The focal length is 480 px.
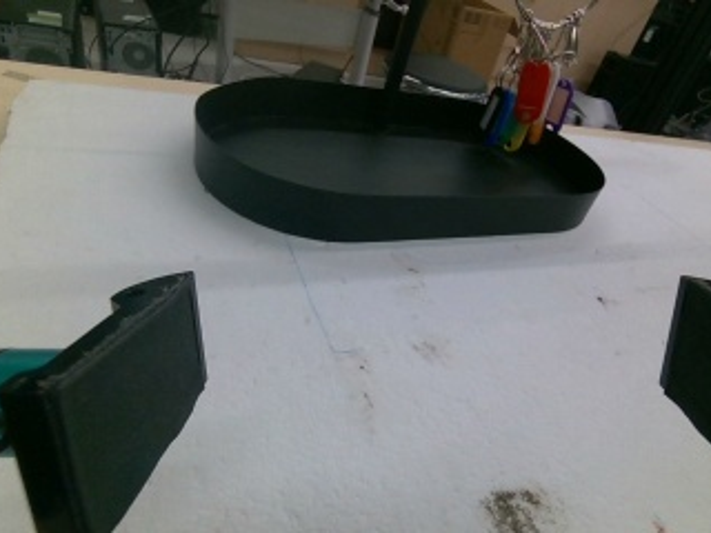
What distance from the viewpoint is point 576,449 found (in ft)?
0.611

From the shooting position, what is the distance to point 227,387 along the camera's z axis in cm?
17.5

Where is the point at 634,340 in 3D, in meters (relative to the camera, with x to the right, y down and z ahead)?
(0.155, 0.042, 0.258)

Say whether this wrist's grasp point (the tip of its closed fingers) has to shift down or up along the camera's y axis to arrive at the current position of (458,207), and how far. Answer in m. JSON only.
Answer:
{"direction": "up", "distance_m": 0.040}

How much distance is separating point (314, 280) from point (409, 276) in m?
0.053

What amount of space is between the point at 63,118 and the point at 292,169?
146 mm

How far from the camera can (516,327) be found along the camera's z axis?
0.242 metres

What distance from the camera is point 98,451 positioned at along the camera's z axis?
0.199 feet

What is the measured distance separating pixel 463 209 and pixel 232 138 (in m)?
0.159

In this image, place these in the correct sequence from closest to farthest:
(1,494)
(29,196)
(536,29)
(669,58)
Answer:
(1,494) < (29,196) < (536,29) < (669,58)

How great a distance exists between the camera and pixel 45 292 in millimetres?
192

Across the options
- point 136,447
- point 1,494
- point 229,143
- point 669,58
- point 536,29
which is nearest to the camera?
point 136,447

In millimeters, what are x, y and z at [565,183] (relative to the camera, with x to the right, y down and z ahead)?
(175, -69, 391)

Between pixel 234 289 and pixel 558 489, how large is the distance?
15.3 centimetres

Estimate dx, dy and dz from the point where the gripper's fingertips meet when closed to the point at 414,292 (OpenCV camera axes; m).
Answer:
(0.013, 0.007, 0.134)

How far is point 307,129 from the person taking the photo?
0.365 metres

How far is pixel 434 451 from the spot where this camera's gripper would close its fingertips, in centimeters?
8.6

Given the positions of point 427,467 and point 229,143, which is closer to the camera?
point 427,467

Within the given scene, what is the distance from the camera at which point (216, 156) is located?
256 mm

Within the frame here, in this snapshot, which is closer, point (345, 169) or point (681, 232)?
point (345, 169)

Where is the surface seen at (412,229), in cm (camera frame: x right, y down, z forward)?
(3.3, -2.1, 27.5)

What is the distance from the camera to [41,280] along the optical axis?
19.6 centimetres

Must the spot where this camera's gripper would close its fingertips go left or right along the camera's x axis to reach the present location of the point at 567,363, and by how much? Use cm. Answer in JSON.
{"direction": "right", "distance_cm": 8.7}

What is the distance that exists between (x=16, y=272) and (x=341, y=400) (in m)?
0.139

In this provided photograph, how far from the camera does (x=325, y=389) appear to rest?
0.603ft

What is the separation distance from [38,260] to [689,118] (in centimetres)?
336.1

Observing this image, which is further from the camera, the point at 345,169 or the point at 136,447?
the point at 345,169
